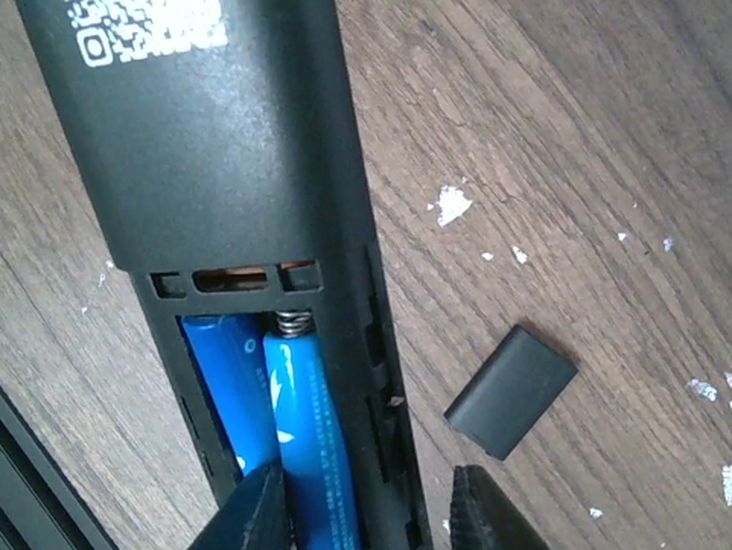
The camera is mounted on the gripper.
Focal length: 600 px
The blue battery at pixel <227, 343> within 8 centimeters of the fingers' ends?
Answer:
Yep
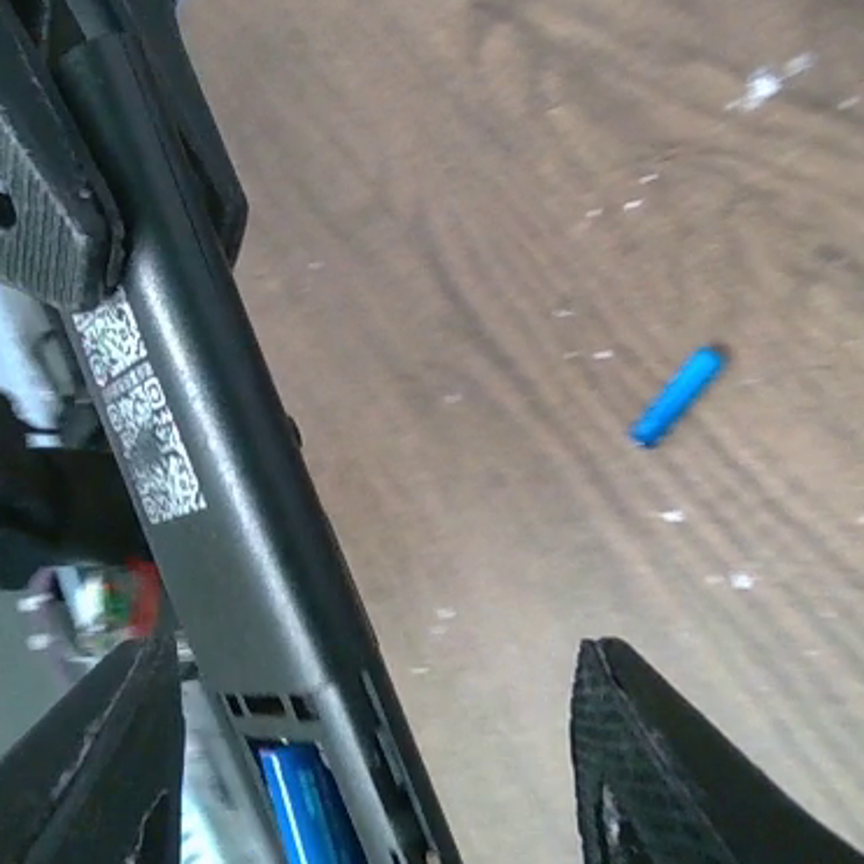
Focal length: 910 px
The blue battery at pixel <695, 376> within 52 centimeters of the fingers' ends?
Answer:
Yep
